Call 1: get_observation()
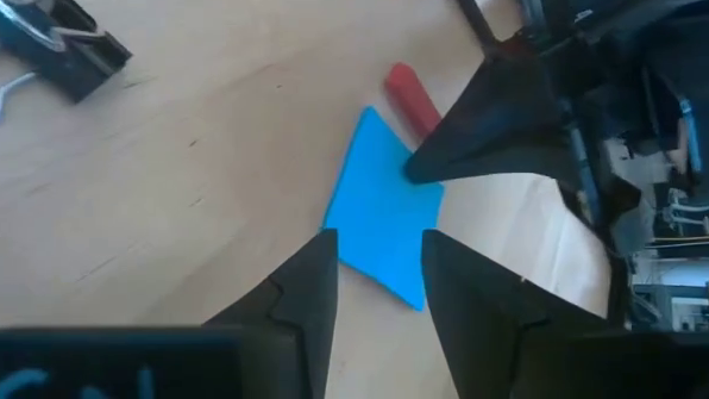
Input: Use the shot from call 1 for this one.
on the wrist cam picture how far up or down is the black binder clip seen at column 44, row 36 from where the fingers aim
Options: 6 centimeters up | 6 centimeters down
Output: 6 centimeters up
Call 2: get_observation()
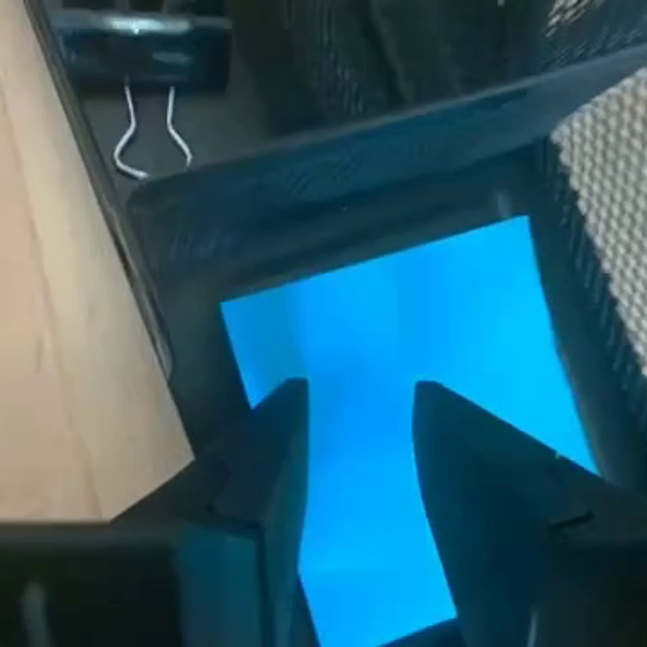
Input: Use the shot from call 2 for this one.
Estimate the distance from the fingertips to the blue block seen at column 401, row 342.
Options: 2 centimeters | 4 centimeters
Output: 2 centimeters
